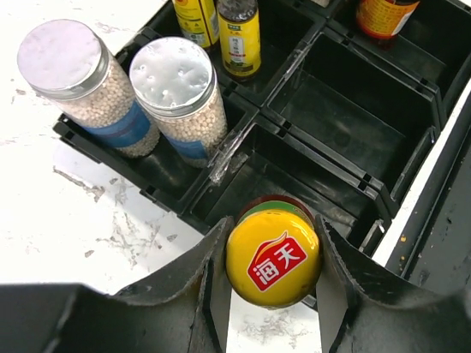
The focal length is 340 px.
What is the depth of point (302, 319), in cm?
35.5
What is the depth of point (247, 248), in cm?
11.0
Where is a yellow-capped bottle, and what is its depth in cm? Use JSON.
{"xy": [236, 3], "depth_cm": 28.4}
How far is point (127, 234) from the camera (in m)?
0.355
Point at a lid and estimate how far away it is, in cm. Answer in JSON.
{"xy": [63, 62], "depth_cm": 22.9}
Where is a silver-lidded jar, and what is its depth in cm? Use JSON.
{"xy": [172, 72], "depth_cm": 23.2}
